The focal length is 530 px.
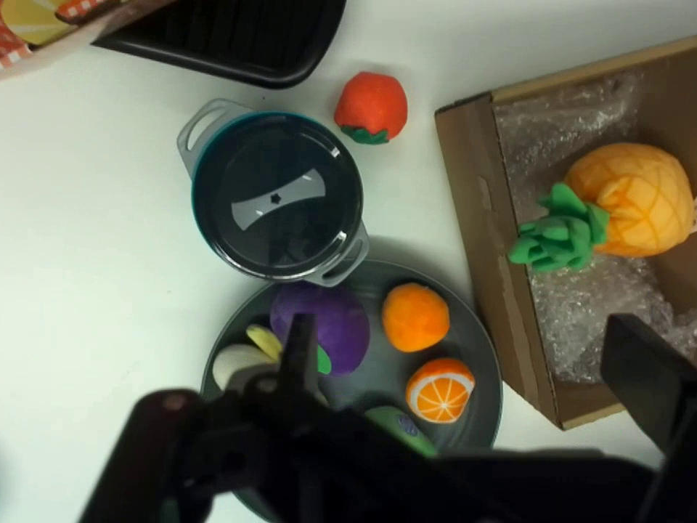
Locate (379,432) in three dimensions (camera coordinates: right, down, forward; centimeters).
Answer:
(0.5, 3.0, 9.4)

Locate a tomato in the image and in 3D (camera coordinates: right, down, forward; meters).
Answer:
(371, 105), at (0.017, -0.115, 0.392)

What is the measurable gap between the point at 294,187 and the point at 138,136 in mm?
157

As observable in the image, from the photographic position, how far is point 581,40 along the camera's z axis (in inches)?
17.25

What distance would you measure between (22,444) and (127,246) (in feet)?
0.639

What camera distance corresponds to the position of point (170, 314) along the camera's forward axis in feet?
1.467

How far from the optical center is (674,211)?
35.7cm

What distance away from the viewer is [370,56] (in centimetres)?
43.1

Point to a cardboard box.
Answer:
(480, 211)

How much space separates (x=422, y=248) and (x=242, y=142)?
0.605ft

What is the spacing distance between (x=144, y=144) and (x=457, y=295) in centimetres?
27.5

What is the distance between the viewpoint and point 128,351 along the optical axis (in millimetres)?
450

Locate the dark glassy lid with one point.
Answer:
[278,243]

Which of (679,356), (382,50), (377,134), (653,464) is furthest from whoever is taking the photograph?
(653,464)

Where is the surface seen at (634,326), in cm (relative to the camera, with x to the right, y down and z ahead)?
(7.8, 1.8, 14.5)

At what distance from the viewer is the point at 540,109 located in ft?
1.333

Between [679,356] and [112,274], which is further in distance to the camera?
[112,274]

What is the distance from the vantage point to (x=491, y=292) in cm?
41.4

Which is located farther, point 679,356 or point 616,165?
point 616,165

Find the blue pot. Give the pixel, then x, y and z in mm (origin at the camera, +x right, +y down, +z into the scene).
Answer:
(208, 128), at (-93, -88, 355)

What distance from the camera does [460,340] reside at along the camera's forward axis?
457mm
